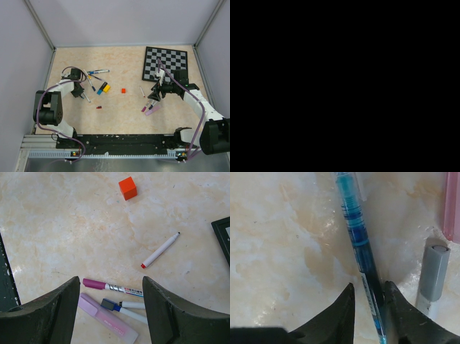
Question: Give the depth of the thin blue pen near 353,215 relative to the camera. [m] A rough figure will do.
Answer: 0.13 meters

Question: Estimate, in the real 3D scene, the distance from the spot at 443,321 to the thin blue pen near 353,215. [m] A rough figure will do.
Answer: 0.09 meters

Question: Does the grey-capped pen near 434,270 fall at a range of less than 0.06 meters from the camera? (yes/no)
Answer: No

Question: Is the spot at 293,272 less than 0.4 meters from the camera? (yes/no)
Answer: Yes

